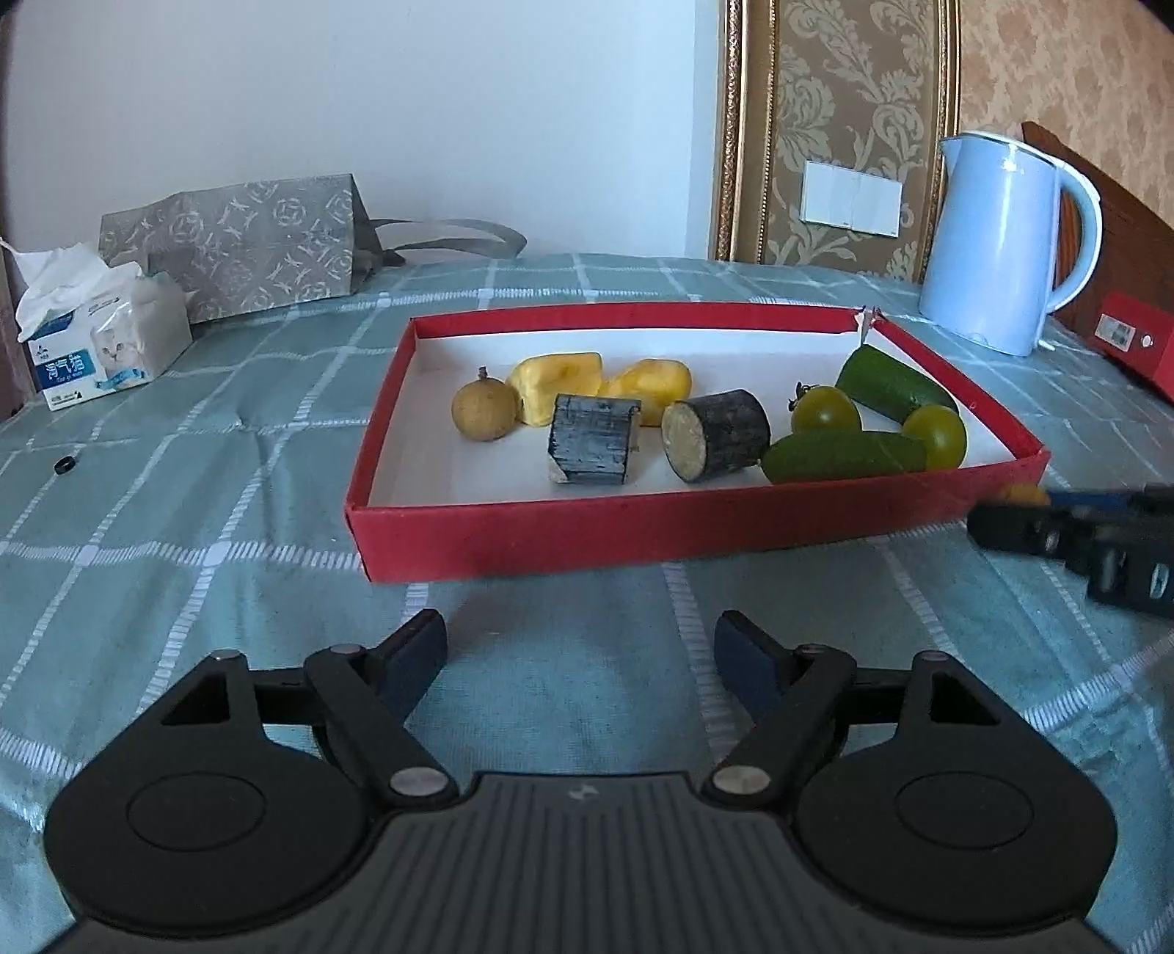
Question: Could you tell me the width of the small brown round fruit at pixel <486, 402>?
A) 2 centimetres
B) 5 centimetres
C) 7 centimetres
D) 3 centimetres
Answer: D

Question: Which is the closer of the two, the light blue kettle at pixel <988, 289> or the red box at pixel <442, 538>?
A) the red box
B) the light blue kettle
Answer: A

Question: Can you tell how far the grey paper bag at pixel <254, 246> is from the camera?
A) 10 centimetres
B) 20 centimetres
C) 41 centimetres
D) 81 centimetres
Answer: C

